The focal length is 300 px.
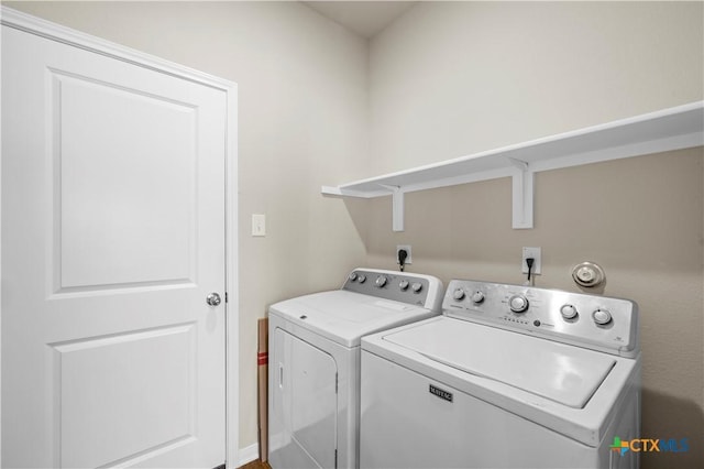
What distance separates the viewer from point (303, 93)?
1949 millimetres

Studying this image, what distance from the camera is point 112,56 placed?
1325mm

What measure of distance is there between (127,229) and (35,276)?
339 millimetres

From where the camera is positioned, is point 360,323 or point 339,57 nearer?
point 360,323

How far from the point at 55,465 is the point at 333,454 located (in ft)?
3.68

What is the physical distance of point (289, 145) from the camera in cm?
188

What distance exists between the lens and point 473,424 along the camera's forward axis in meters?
0.79

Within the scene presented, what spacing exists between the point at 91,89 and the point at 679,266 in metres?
2.35

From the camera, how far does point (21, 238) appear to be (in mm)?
1151

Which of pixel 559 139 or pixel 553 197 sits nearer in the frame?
pixel 559 139

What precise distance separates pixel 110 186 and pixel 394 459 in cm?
154

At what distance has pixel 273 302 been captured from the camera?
1.79 metres

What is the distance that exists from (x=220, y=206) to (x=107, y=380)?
2.97ft

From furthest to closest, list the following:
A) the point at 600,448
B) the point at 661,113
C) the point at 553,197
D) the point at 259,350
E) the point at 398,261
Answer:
the point at 398,261 → the point at 259,350 → the point at 553,197 → the point at 661,113 → the point at 600,448

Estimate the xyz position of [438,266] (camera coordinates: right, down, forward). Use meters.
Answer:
(0.51, 0.19, 1.81)

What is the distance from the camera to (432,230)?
6.07ft

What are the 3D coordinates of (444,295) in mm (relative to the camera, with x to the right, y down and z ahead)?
(466, 306, 1527)

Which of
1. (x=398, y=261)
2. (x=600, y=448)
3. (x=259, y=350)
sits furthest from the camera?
(x=398, y=261)

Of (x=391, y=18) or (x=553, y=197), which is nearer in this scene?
(x=553, y=197)

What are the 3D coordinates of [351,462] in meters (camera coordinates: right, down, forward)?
(0.00, 0.83, 1.10)

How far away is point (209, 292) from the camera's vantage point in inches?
61.7

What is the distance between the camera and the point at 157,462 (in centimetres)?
142

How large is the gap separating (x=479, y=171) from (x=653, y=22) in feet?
2.58
